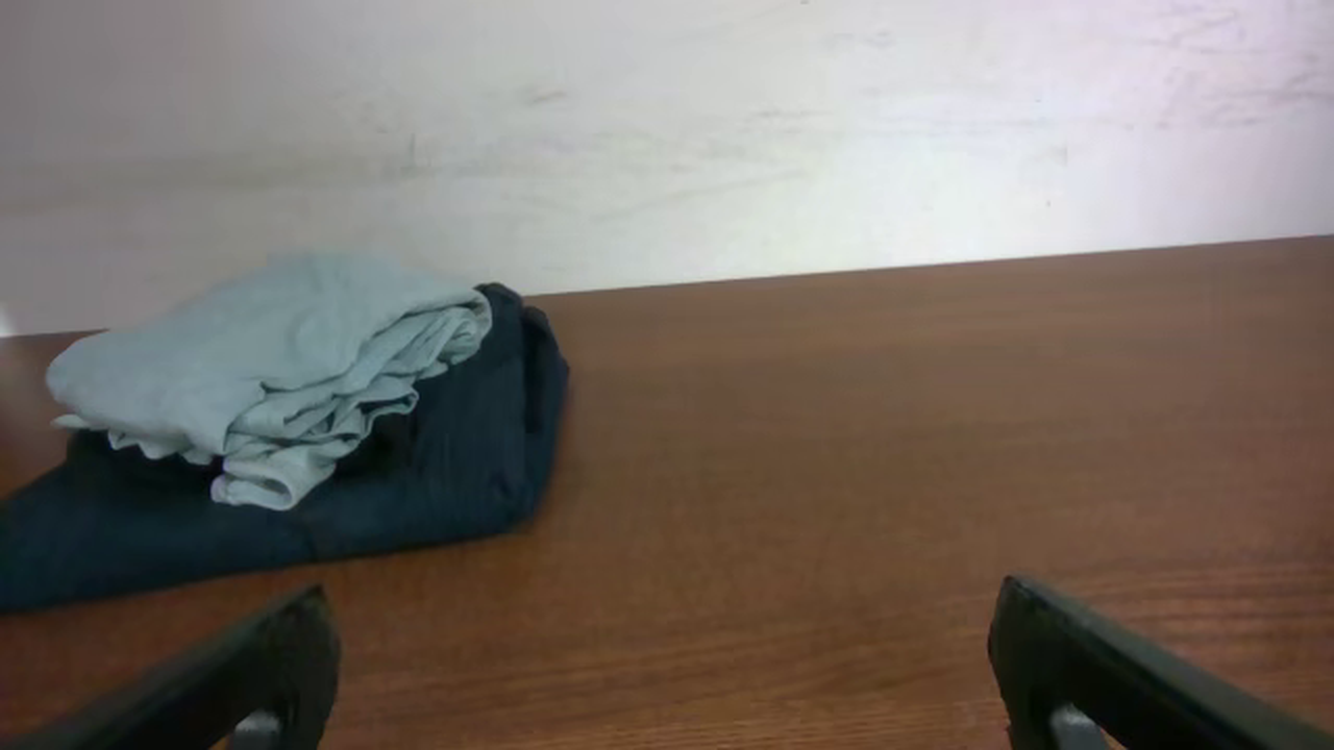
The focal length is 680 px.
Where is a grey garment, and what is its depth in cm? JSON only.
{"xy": [257, 378], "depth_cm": 32.3}
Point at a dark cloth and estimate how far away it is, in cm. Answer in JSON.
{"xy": [113, 528], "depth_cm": 31.2}
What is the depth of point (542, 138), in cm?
55.1
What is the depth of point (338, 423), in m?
0.336
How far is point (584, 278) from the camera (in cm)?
61.6
